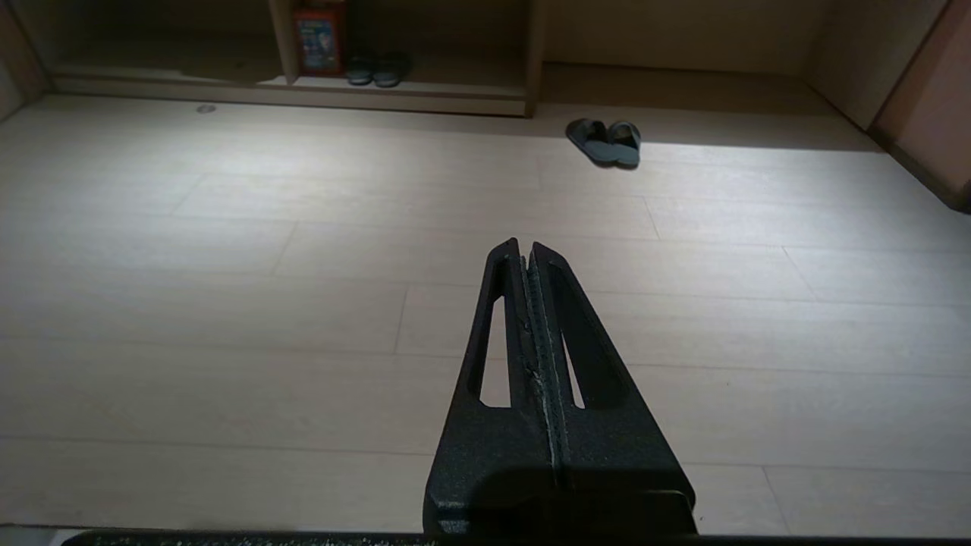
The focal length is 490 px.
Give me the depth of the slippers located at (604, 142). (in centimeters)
154.8
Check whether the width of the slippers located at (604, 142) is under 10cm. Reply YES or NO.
NO
